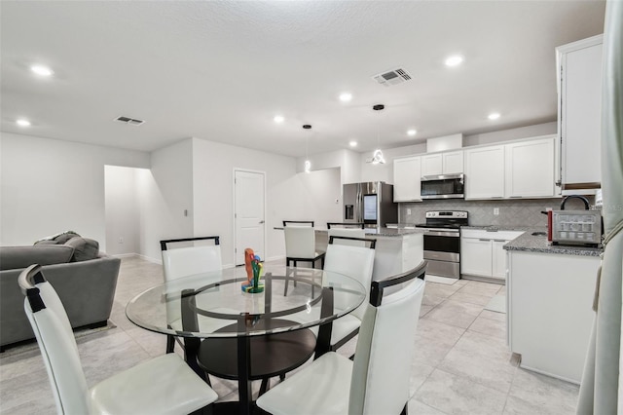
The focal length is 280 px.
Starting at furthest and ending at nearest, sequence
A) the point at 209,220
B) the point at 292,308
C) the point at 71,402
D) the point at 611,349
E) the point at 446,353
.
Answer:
the point at 209,220
the point at 446,353
the point at 292,308
the point at 71,402
the point at 611,349

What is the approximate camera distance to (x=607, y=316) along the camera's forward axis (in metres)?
0.59

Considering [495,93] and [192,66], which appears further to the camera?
[495,93]

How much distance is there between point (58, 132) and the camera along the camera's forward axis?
4.77m

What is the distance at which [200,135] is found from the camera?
5.06m

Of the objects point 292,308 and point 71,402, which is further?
point 292,308

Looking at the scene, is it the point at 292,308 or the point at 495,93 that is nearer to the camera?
the point at 292,308

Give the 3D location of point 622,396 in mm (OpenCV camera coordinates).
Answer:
(577, 351, 514)

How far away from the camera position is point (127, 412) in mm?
1051

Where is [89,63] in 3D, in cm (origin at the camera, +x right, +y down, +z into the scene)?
(-205, -132, 254)

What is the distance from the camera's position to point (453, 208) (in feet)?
17.3

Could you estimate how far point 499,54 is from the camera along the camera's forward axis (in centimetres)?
244

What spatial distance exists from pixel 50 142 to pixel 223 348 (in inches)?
234

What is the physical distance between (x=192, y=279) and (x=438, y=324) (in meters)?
2.41

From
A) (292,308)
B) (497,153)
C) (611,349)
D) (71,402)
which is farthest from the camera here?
(497,153)

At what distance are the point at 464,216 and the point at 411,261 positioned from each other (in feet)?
6.94

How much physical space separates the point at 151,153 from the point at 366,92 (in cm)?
543

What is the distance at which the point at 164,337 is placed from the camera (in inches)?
103

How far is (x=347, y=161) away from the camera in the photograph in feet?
20.5

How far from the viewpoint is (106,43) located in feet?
7.38

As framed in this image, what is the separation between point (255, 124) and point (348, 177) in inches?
105

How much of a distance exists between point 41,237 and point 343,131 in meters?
5.76

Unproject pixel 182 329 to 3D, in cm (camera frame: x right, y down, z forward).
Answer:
(-59, 56, 127)
